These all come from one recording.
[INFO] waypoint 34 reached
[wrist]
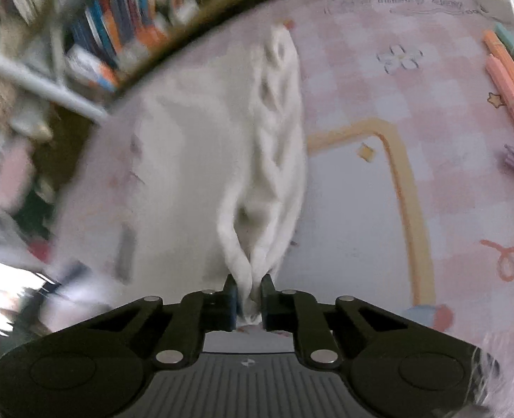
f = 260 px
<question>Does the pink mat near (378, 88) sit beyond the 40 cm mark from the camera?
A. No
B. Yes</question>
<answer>A</answer>
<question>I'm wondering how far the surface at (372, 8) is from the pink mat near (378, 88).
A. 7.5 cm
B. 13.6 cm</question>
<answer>B</answer>
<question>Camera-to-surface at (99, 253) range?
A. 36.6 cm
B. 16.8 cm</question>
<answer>A</answer>
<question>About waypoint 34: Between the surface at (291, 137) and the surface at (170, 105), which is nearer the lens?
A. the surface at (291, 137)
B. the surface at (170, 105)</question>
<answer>A</answer>
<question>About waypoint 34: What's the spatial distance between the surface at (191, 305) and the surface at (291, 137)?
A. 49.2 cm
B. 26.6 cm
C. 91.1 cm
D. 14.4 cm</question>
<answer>D</answer>
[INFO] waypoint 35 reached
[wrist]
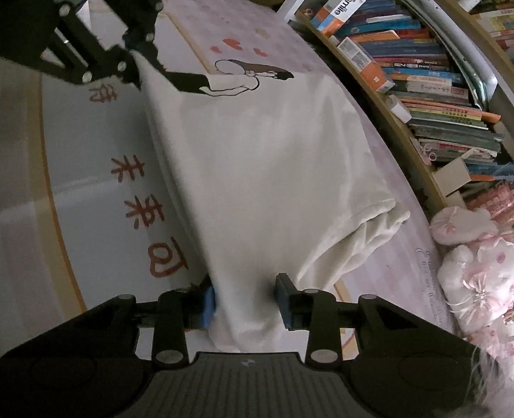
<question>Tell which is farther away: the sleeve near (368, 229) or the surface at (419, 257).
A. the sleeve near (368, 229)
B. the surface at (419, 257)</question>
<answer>B</answer>
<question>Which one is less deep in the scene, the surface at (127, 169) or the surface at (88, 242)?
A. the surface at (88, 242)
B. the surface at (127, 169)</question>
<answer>A</answer>
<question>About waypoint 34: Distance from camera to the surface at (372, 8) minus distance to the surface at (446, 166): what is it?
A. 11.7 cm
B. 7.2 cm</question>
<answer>B</answer>
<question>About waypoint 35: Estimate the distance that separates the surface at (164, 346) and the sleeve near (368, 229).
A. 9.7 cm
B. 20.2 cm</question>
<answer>B</answer>
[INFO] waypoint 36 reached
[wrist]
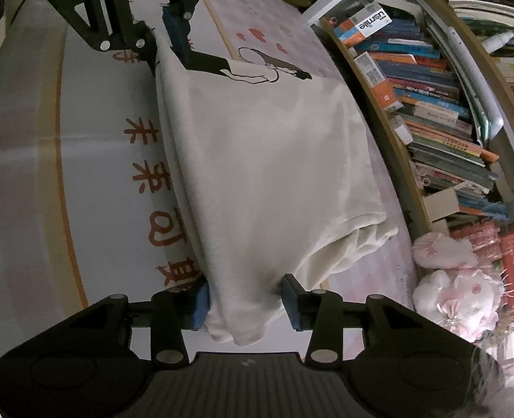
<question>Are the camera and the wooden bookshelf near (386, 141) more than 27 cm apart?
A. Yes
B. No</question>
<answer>A</answer>
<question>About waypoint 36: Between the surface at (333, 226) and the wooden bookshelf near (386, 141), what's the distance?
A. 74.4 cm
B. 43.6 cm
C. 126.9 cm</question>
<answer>B</answer>
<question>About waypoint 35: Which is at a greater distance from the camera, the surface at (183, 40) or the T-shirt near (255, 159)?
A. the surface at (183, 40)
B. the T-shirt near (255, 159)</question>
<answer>A</answer>
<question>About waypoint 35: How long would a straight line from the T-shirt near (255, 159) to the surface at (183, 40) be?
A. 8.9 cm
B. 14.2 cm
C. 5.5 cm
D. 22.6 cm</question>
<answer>D</answer>
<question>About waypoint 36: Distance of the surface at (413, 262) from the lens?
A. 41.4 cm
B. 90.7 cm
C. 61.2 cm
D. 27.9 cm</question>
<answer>A</answer>
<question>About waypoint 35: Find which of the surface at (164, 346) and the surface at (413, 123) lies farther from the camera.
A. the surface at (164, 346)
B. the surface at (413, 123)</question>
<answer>B</answer>
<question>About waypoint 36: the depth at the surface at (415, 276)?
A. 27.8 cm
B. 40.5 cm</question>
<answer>B</answer>
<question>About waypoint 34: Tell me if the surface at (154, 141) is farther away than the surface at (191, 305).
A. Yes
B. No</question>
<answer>A</answer>
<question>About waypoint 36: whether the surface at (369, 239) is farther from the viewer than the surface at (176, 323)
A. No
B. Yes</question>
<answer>B</answer>
